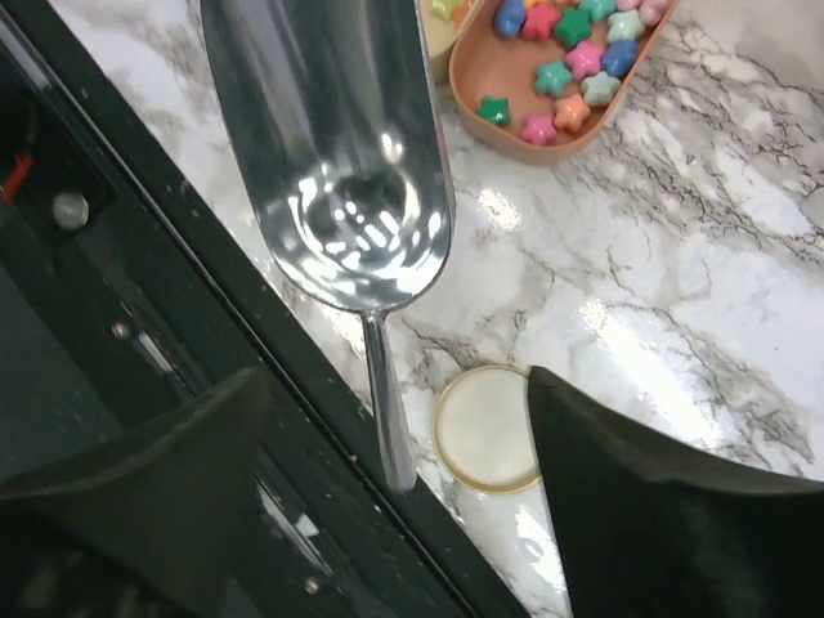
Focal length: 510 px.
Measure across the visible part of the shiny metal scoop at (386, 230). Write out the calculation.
Real span: about 5.4 cm
Opposite edges: (271, 251), (453, 218)
Span in pixels = sqrt((453 - 271)^2 + (251 - 218)^2) = 185 px
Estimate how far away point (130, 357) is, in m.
0.39
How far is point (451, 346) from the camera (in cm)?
35.2
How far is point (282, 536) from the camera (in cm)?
36.8
